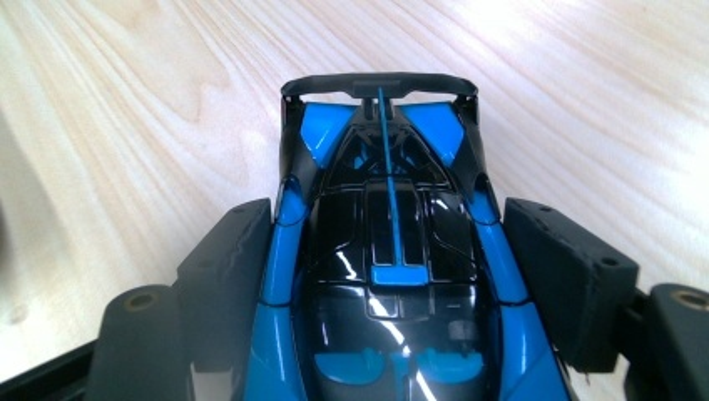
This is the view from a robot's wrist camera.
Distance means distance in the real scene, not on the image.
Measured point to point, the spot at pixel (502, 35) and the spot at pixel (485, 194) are 12.4 cm apart.
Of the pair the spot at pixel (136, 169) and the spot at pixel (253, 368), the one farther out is the spot at pixel (136, 169).
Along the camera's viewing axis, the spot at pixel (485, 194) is 9.4 cm out.
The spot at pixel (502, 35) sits 18.0 cm from the camera.
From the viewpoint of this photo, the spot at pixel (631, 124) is 15.4 cm away.
